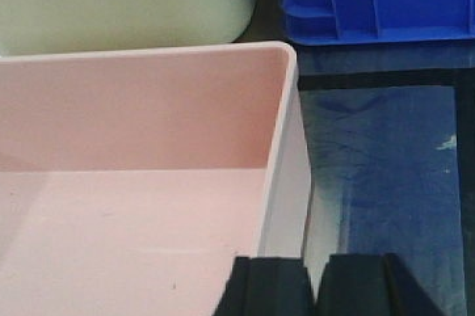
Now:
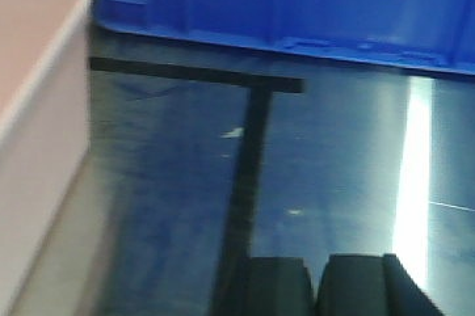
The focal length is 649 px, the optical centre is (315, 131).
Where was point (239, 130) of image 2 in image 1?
[454, 138]
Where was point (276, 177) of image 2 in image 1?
out of view
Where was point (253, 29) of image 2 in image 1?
[447, 19]
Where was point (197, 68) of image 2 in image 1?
[395, 73]
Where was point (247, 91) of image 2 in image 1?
[452, 90]
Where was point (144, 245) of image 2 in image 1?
hidden
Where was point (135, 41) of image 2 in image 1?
[328, 52]
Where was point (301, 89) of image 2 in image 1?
out of view
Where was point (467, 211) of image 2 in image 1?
out of view
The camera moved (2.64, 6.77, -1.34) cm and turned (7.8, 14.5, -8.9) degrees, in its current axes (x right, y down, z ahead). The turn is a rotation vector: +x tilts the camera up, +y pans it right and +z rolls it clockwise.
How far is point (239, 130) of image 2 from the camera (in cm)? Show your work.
Match in image 1: (454, 138)
Lens distortion: small
With the camera's turn undone = (454, 138) rotated by (-7.8, -14.5, 8.9) degrees = (279, 235)
Parallax in y = 235 - 130 = 105 px
Pixels from centre = 235 - 131 = 104 px
Depth = (focal length * move down - pixels from centre * move ahead) / parallax = (649 * 6.77 - 104 * (-1.34)) / 105 = (4393.73 - (-139.36)) / 105 = 4533.09 / 105 = 43.2 cm
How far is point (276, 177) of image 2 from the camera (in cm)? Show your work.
Match in image 1: out of view, so can't triangulate
Estimated depth ≈ 39.6 cm
